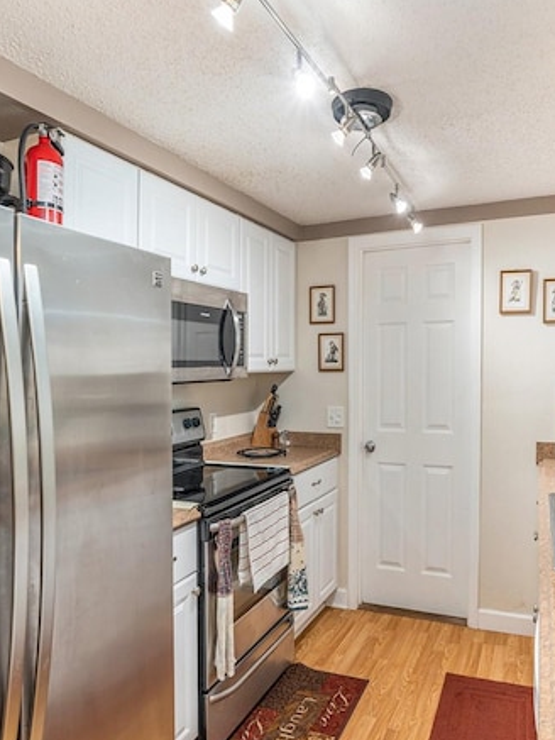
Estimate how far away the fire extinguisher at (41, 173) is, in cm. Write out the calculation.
Edge pixels: (41, 122), (40, 219)
Real span ≈ 27.7 cm
Span in pixels = √((41 − 40)² + (219 − 122)²) = 97 px
Focal length ≈ 520 px
Distance = focal length × real span / span in pixels = 520 × 27.7 / 97 = 148.5 cm
